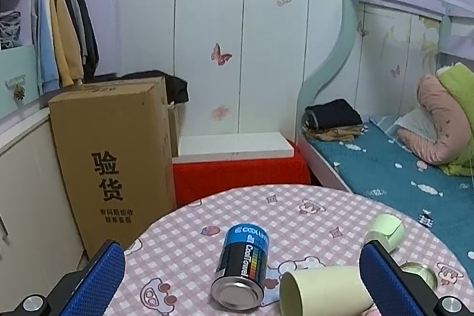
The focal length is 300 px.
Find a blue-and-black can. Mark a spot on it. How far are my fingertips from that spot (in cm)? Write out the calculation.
Where the fingertips would meet: at (239, 238), depth ≈ 13.1 cm
Blue-and-black can: at (241, 273), depth ≈ 32.7 cm
Ahead = object depth - fingertip depth = 32.7 - 13.1 = 19.6 cm
Right of the fingertips ≈ 0.2 cm
Down from the fingertips ≈ 9.6 cm
Distance = √(ahead² + right² + down²) = √(19.6² + 0.2² + 9.6²) = 21.8 cm
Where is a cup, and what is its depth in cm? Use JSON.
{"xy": [317, 299], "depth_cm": 28.1}
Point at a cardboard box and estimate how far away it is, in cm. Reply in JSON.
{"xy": [109, 129], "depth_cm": 101.7}
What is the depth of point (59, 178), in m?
1.070
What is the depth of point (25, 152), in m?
0.818
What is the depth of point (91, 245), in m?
1.239
